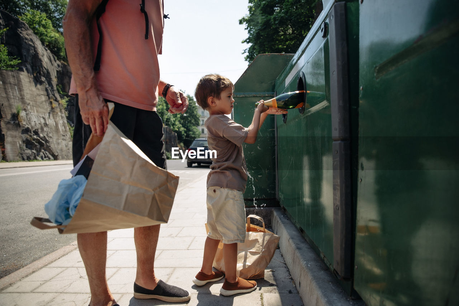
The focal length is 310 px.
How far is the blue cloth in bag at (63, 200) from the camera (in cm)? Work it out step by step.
Opposite edges: (80, 175), (54, 223)
True span ≈ 21.4 cm
Span in the image = √((80 - 54)² + (223 - 175)²) = 55 px
Depth = focal length × true span / span in the image = 310 × 21.4 / 55 = 120.6 cm
